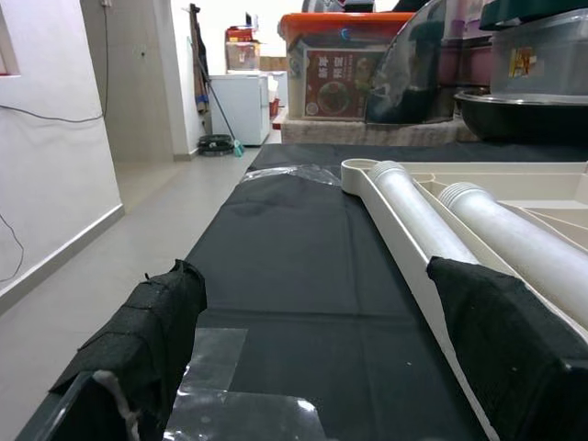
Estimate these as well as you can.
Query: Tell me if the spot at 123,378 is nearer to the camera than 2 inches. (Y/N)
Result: N
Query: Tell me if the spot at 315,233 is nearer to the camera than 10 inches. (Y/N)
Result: N
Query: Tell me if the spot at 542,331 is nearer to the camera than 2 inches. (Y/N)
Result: N
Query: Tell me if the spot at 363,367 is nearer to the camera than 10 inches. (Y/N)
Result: Y
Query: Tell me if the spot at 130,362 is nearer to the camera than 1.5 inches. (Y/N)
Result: N
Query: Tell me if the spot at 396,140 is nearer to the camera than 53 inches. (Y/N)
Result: Y
